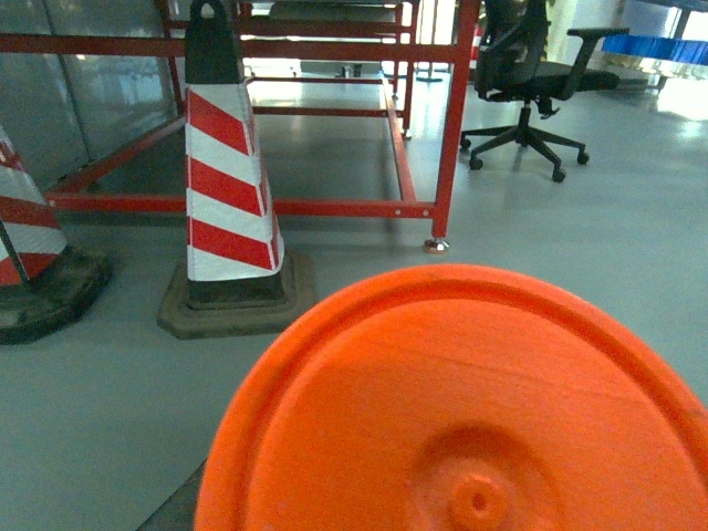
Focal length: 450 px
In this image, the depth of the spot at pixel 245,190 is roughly 952 millimeters.
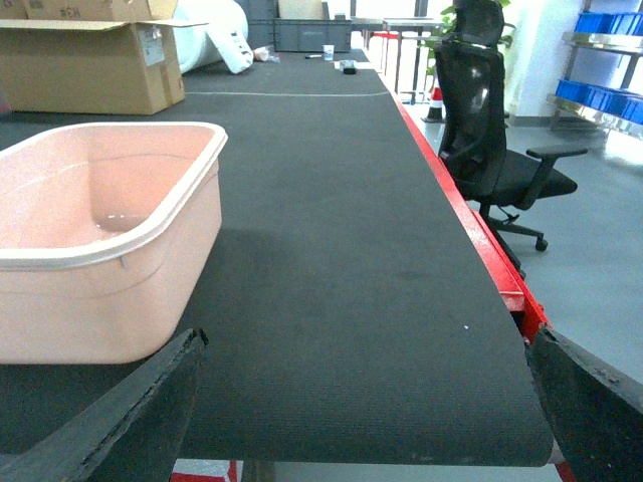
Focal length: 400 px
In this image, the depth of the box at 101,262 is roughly 272 millimeters.
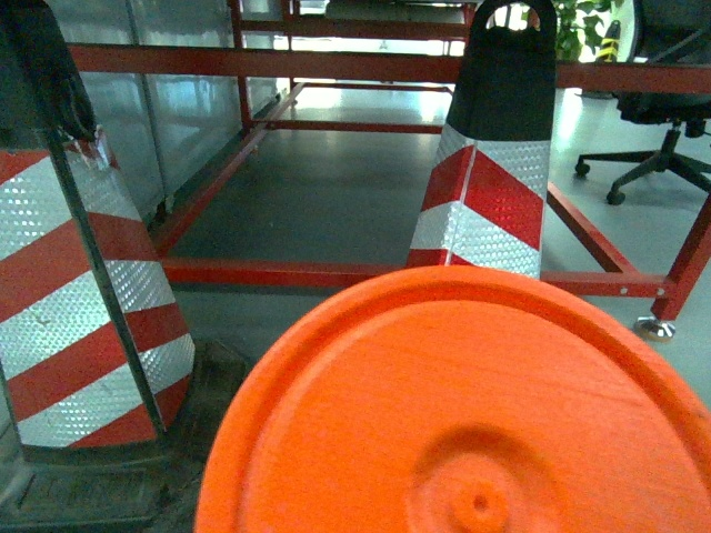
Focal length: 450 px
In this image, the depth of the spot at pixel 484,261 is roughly 563 millimeters.
